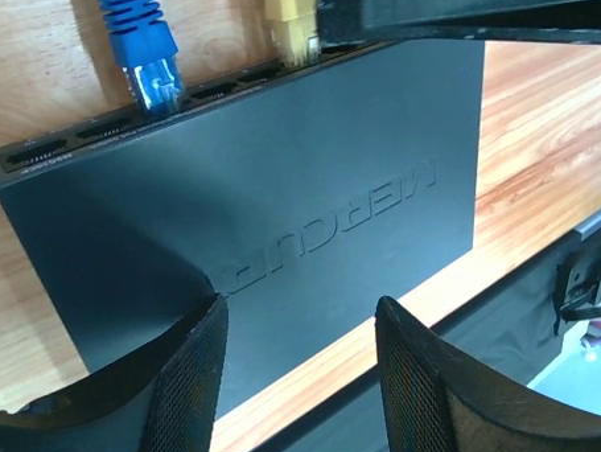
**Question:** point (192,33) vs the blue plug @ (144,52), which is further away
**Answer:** point (192,33)

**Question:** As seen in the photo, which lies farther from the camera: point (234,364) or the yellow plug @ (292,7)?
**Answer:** point (234,364)

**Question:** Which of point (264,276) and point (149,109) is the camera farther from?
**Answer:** point (264,276)

